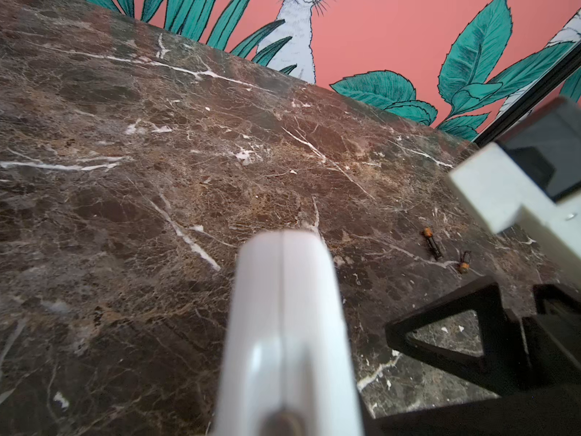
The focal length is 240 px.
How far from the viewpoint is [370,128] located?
1.584 ft

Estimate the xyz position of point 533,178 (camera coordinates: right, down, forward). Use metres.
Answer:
(0.091, -0.014, 0.088)

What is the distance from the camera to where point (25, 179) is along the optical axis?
192 millimetres

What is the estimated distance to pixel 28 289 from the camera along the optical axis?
0.158m

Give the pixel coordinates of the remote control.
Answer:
(284, 321)

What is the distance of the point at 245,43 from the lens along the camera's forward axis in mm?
455

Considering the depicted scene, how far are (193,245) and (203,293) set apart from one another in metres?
0.041

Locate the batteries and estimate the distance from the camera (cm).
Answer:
(432,243), 33.5 cm

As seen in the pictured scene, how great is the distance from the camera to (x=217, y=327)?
0.186 m

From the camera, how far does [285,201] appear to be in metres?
0.282

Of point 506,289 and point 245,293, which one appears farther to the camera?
point 506,289

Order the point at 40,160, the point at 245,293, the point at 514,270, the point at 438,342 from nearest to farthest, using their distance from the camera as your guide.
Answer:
1. the point at 245,293
2. the point at 40,160
3. the point at 438,342
4. the point at 514,270

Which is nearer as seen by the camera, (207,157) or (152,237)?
(152,237)

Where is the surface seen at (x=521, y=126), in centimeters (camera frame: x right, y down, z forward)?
(8.9, -3.3, 9.0)

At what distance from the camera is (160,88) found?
30.8 centimetres

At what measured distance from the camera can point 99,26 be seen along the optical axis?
32.8 cm

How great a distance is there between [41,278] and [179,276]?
80mm

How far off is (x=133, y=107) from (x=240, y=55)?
275 millimetres

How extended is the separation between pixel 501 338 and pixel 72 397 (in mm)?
250
